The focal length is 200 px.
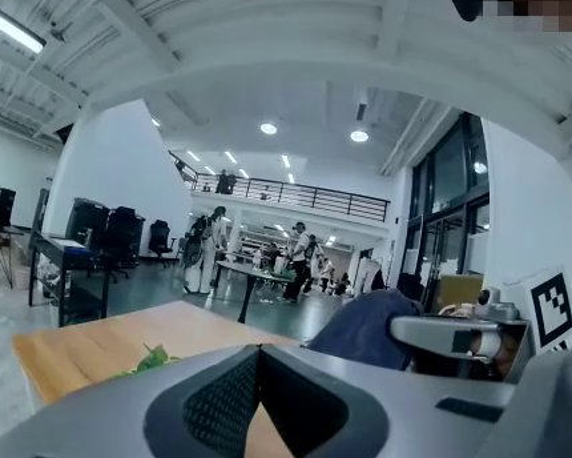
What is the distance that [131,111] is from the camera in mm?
2907

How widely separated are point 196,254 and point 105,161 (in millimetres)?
2335

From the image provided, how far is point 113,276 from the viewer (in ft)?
7.51

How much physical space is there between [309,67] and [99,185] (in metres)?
3.57

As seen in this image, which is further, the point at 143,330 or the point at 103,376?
the point at 143,330

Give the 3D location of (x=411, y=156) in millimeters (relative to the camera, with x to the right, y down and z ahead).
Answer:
(3667, -2126, 5382)

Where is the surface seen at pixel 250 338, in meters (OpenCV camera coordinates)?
(-0.177, 0.584, 0.962)

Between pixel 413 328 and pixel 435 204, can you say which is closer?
pixel 413 328

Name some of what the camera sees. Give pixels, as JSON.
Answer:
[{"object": "plant", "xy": [146, 361]}]

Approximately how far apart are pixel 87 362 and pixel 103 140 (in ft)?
12.13

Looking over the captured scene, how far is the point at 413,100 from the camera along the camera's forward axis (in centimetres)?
415.2

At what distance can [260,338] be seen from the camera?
99.0cm

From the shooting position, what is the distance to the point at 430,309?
137.25 inches

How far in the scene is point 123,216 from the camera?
269.9 cm

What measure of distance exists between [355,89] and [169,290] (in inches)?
233.74

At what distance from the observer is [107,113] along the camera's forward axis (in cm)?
233.8

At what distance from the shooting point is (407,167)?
19.250 feet

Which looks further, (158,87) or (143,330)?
(158,87)
